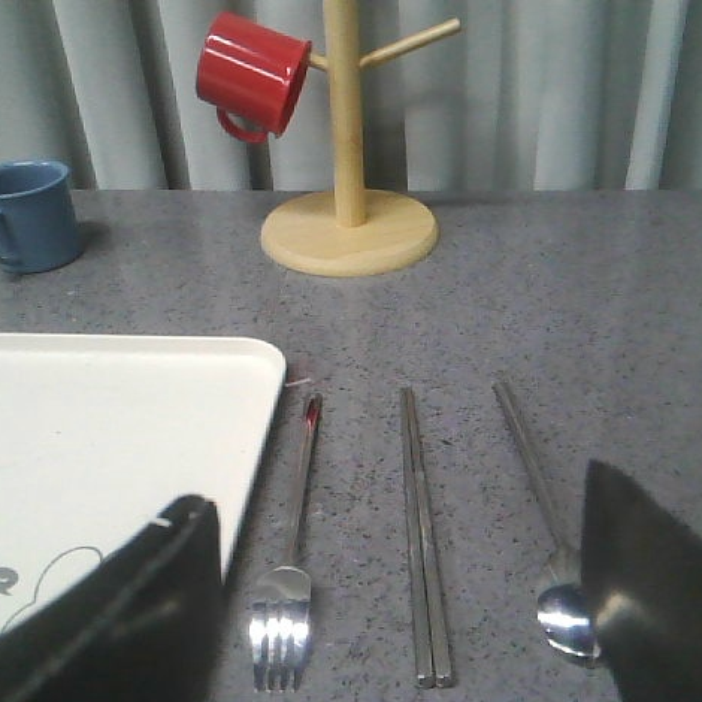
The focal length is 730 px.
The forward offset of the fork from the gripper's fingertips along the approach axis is 15.7cm.
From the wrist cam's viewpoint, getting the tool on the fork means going down.
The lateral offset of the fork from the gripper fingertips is 5.1cm to the left.
